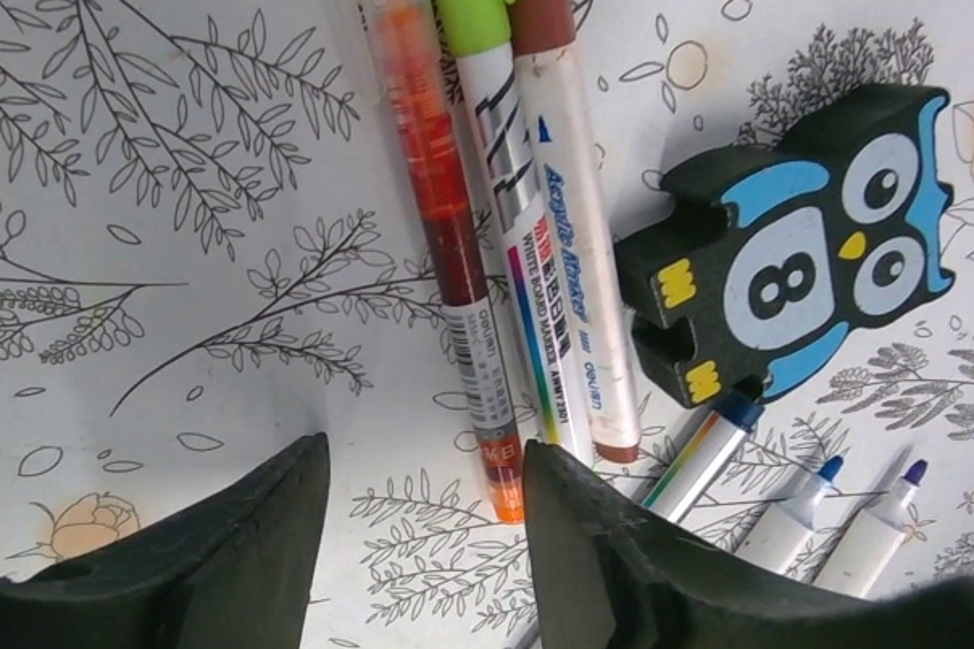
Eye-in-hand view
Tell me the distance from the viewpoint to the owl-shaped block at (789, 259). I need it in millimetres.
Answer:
139 millimetres
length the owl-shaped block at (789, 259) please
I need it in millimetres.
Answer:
70 millimetres
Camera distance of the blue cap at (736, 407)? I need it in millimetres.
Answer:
166 millimetres
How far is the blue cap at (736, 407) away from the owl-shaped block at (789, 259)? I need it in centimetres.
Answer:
4.1 centimetres
